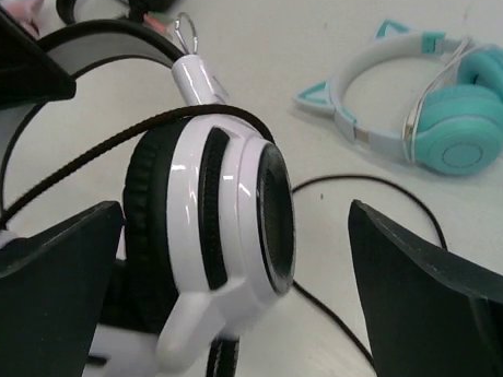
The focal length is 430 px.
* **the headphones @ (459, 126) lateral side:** right
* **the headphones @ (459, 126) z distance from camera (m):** 0.358
